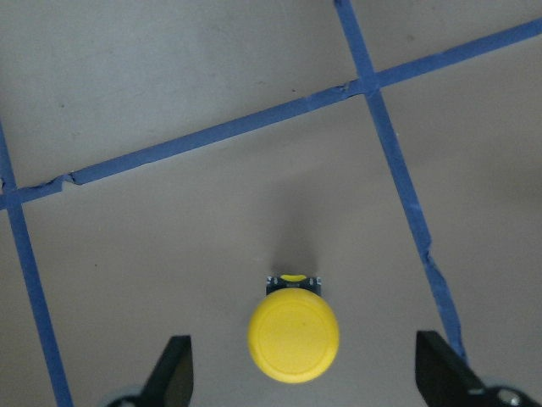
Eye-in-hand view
1. Teleop here, how wide is the yellow button at (294, 326) so I can set the jaws? I need it in metres. Use a full sentence.
The yellow button at (294, 326) is approximately 0.041 m in width.
2. So how far away from us is the yellow button at (294, 326) in this picture? I need it in metres. Use a full sentence.
From the lens, the yellow button at (294, 326) is about 0.176 m away.
